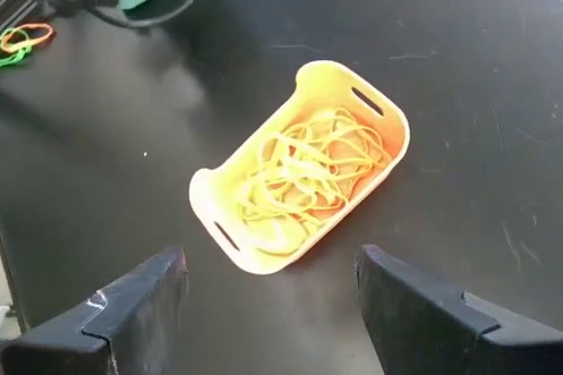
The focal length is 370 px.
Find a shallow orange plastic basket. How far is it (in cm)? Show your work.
Location: (330, 86)
Endpoints: (220, 245), (375, 90)
Apparent size = sqrt((375 - 220)**2 + (245 - 90)**2) = 219 px
Actual size ~ 16.0 cm
Depth = focal length * actual size / apparent size = 370 * 16.0 / 219 = 27.0 cm
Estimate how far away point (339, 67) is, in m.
0.272
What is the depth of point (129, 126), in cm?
40.8
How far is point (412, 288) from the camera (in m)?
0.075
